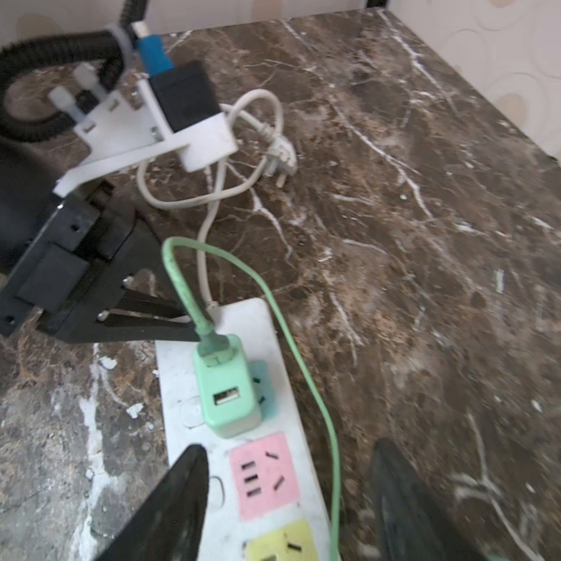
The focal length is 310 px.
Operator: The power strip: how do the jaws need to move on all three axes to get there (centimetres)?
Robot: 1.3 to the left, then 9.2 down, then 4.1 forward
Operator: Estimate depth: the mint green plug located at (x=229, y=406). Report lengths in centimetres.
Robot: 14.9
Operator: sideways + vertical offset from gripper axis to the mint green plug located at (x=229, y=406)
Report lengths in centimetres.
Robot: 2.9 to the left, then 2.9 down
